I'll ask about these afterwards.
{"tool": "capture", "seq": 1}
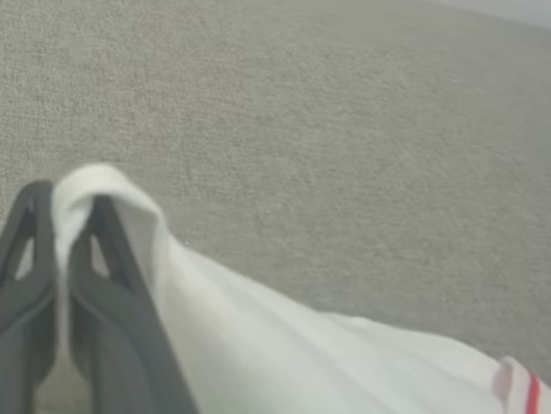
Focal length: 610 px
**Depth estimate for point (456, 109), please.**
roughly 12.9 in

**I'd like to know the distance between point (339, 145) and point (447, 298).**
roughly 2.8 in

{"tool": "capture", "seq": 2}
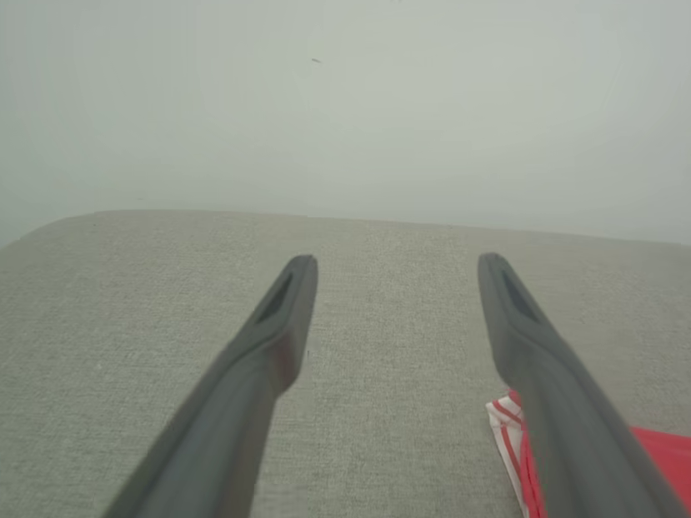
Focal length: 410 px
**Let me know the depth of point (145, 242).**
roughly 17.5 in

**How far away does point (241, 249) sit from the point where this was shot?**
roughly 16.8 in

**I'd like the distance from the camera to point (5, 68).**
roughly 24.7 in

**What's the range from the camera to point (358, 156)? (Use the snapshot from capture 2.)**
roughly 24.8 in

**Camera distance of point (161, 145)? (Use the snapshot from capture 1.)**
roughly 8.7 in

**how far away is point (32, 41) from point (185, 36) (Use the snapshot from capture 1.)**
roughly 3.0 in

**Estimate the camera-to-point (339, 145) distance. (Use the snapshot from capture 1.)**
roughly 10.4 in

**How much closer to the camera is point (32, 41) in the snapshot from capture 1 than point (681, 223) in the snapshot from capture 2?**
15.4 in

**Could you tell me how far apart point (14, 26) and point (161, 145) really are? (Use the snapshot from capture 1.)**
roughly 3.5 in

